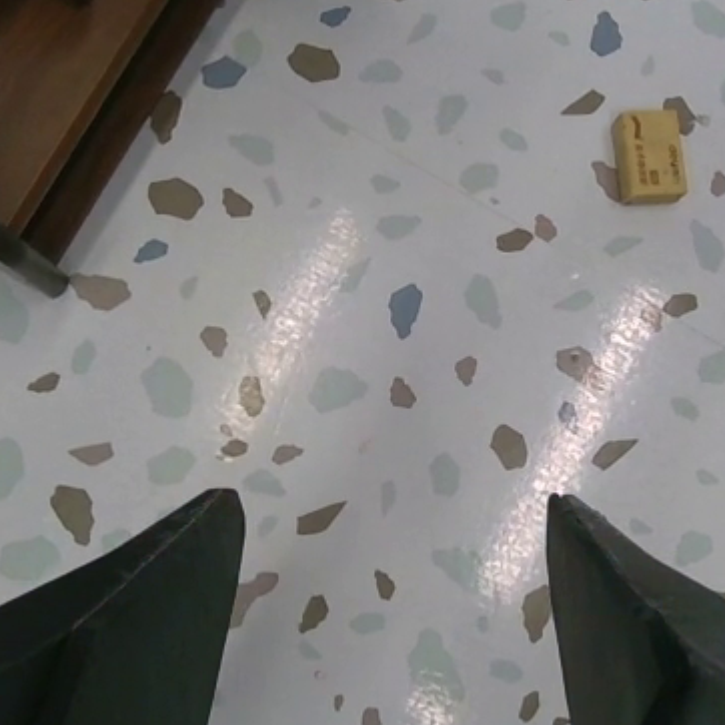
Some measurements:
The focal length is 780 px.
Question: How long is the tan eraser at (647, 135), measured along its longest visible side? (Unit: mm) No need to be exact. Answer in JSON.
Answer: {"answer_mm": 34}

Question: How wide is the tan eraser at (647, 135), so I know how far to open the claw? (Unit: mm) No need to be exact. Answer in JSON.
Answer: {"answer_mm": 24}

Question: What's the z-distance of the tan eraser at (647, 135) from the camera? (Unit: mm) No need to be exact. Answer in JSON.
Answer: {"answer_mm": 284}

